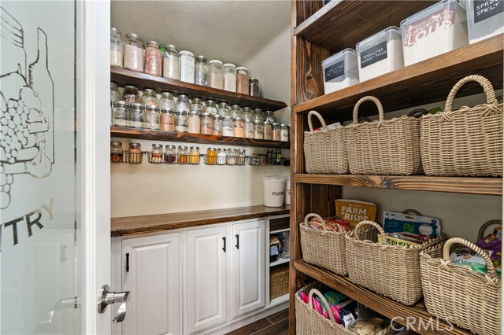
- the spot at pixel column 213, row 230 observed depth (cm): 203.5
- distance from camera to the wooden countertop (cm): 197.9
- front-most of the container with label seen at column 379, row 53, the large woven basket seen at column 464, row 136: large woven basket
